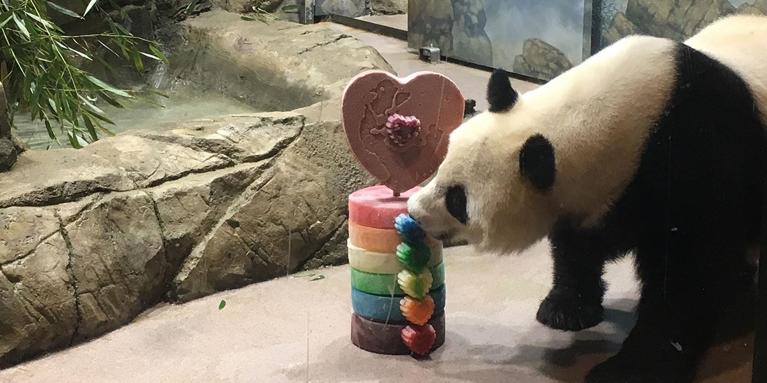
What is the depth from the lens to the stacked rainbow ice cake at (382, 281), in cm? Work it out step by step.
Edges: (386, 185), (391, 355)
Physical span across the view: about 40.1 cm
Span in pixels = sqrt((391 - 386)^2 + (355 - 185)^2) = 170 px
Focal length: about 780 px
Depth = focal length * physical span / span in pixels = 780 * 40.1 / 170 = 184.0 cm
